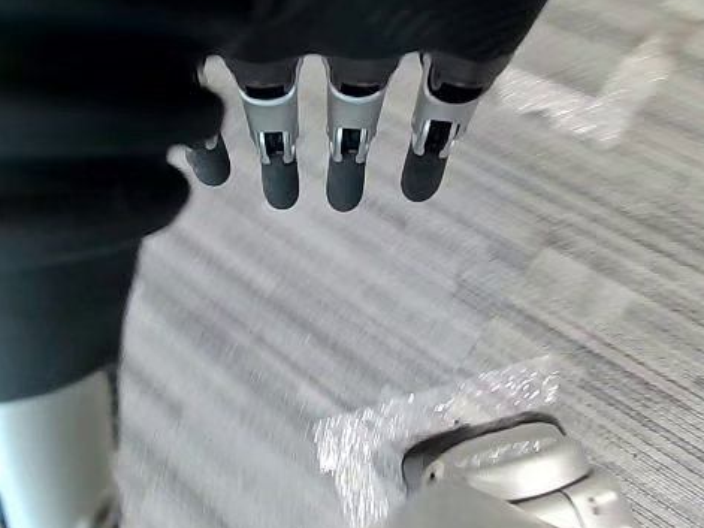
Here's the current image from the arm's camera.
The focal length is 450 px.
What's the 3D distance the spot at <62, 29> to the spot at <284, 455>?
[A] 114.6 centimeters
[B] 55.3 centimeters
B

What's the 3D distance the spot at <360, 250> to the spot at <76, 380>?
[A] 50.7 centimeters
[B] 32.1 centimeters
A

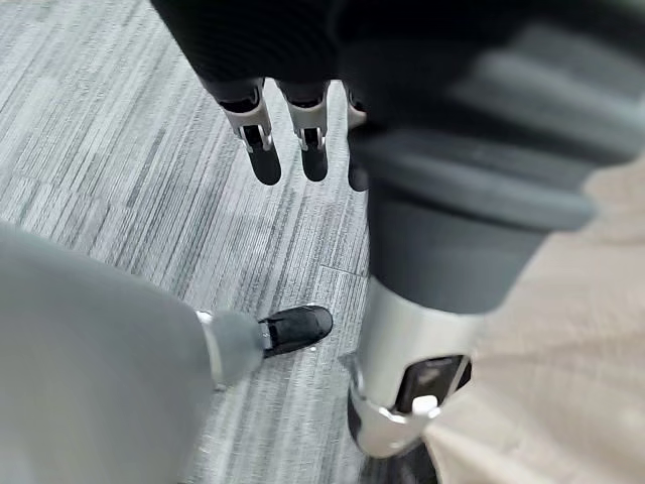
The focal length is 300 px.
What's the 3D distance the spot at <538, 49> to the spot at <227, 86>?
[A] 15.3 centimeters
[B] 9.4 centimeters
B

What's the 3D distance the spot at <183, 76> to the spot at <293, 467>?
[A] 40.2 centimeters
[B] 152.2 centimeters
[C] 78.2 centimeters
C

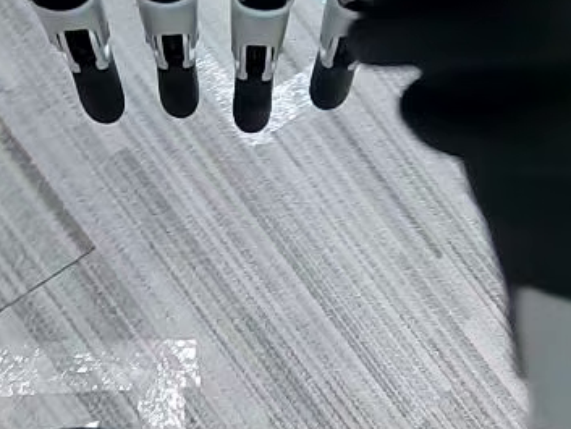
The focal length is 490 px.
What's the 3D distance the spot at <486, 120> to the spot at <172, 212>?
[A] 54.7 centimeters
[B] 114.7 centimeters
A

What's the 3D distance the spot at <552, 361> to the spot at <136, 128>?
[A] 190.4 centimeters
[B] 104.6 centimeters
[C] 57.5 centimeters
C

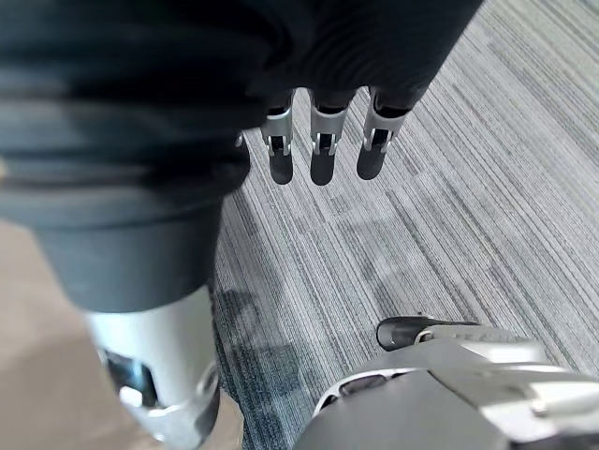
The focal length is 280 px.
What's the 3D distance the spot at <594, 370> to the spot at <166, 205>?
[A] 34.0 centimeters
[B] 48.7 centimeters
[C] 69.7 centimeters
C

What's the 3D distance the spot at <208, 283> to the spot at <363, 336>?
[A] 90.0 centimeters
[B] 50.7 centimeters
B

